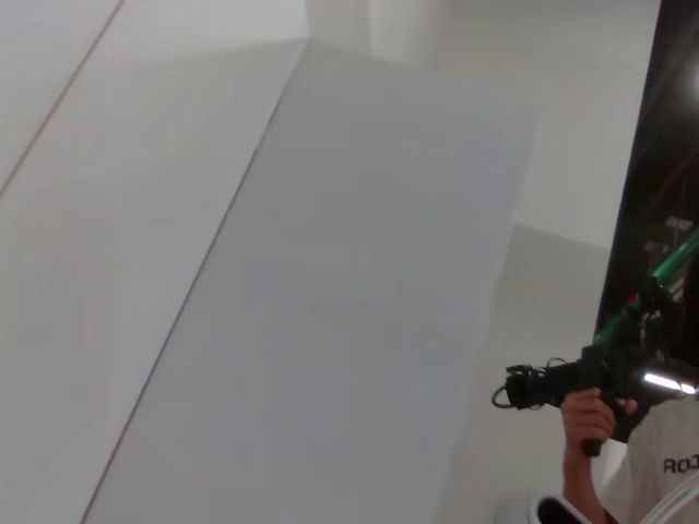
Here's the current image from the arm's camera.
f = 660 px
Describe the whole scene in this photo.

Large, plain white and pale grey panels fill most of the tilted view, with thin dark seams running diagonally between them. At the lower right, a person in a light shirt holds up a black handheld device with cables. Behind them is a dark area with a green bar and a bright light.

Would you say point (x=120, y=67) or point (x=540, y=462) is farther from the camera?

Point (x=540, y=462)

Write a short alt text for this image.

Hand holding a black device beside pale panels

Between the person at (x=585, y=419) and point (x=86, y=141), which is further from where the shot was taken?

The person at (x=585, y=419)

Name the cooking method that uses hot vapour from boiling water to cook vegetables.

Steaming

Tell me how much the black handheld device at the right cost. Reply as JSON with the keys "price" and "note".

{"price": null, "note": "The photo doesn't show what the device cost, so I can't tell."}

